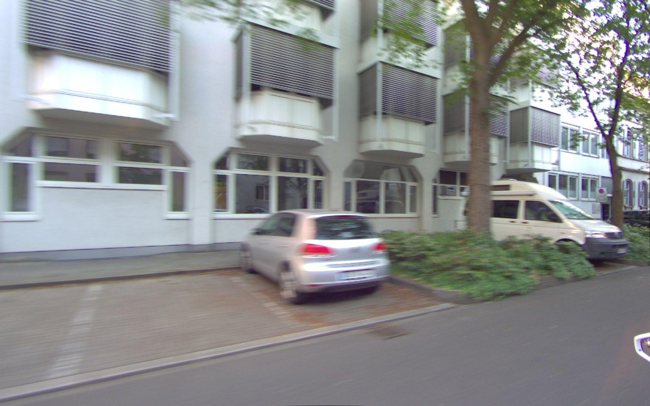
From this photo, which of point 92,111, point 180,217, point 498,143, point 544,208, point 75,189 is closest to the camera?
point 92,111

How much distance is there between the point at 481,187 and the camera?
7.36m

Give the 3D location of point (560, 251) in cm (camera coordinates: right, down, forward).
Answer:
(535, 102, 767)

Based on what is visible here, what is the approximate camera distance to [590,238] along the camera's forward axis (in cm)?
862

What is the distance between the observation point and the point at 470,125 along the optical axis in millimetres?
7507

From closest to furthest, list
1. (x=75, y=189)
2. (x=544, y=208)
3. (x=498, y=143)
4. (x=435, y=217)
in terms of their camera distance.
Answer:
(x=75, y=189)
(x=544, y=208)
(x=435, y=217)
(x=498, y=143)

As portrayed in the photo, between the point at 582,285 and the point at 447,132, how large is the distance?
364 inches

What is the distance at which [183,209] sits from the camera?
982 cm

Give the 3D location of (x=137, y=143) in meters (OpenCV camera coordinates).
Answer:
(-5.30, -1.65, 9.32)

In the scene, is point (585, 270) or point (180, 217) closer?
point (585, 270)

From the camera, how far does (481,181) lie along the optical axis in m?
7.38

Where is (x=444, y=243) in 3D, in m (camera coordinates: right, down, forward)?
(2.85, 0.88, 8.09)

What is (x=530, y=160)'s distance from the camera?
658 inches

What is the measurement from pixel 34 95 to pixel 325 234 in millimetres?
7111

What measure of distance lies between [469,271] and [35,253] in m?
9.90

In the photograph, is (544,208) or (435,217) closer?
(544,208)

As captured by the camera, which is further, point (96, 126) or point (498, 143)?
point (498, 143)

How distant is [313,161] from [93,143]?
7.53 metres

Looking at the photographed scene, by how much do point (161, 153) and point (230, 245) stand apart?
3272 mm

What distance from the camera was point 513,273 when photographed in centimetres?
633

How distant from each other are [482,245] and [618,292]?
240 cm

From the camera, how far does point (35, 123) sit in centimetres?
786

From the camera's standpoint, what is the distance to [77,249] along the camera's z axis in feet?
27.8
